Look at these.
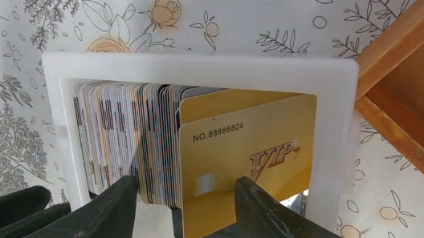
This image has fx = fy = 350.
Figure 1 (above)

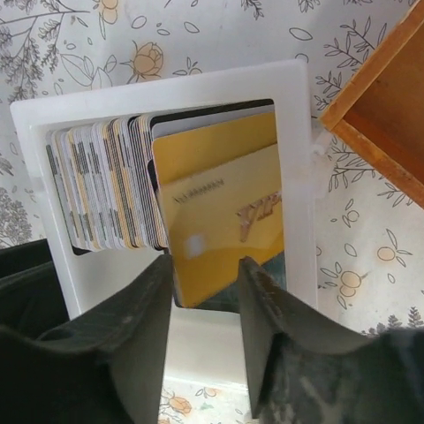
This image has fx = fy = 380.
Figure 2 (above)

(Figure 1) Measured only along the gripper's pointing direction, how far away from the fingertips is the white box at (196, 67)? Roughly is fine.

1 cm.

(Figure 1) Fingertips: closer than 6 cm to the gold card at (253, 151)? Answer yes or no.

Yes.

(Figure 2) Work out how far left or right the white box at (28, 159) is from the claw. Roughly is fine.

Left 8 cm.

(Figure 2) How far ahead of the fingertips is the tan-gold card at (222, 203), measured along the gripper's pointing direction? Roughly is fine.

2 cm.

